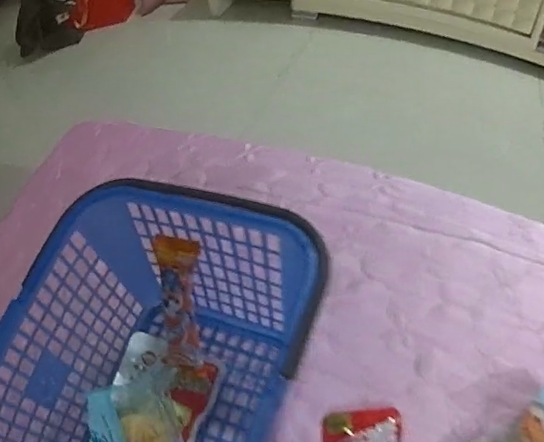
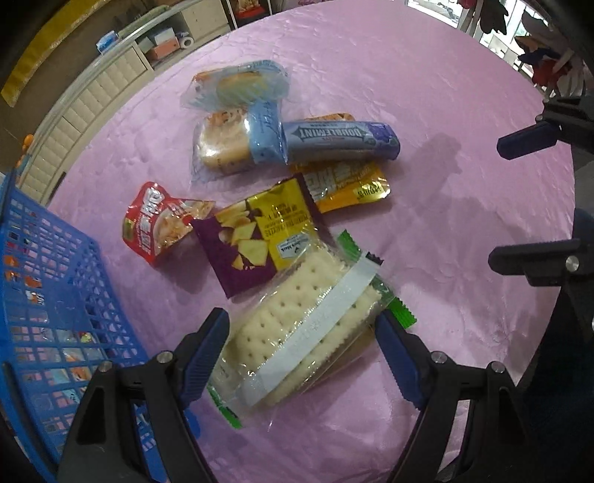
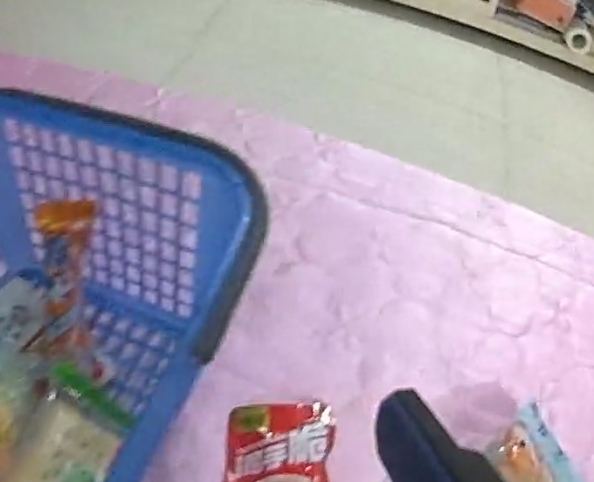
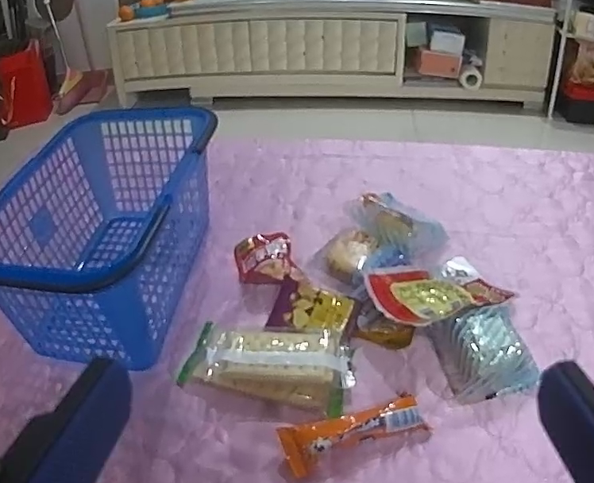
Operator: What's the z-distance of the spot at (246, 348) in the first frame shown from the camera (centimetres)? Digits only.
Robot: 32.5
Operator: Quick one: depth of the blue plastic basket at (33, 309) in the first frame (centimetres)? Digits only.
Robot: 26.1
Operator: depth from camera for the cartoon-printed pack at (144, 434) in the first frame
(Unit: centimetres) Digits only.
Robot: 25.2
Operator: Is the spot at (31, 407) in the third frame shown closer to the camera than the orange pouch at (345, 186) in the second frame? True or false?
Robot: false
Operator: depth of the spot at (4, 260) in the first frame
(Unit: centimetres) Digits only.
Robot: 39.6
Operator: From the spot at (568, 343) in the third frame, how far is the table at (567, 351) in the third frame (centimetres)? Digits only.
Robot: 0.7
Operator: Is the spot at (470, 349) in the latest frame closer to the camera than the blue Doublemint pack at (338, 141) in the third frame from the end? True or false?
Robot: false
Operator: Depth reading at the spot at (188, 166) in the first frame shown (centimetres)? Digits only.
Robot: 44.7
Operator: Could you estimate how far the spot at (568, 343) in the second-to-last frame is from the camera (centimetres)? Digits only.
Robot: 33.0
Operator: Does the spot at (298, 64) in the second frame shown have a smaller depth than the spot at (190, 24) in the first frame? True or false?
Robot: true
